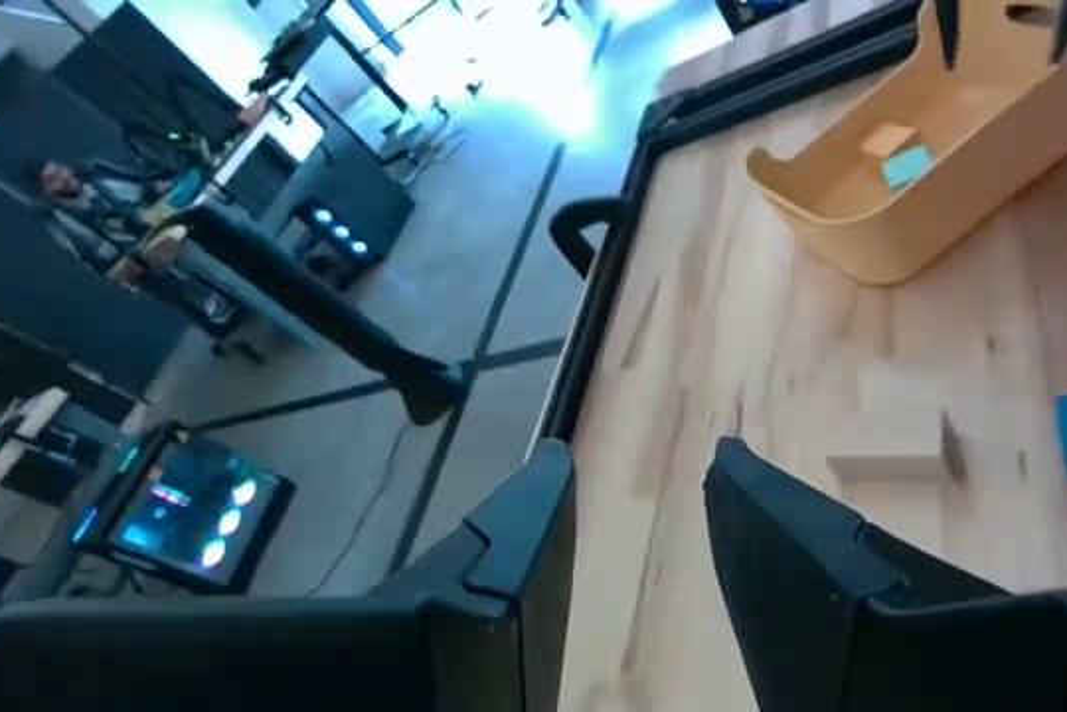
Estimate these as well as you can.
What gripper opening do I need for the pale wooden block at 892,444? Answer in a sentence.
The real width of the pale wooden block at 892,444 is roughly 0.038 metres.

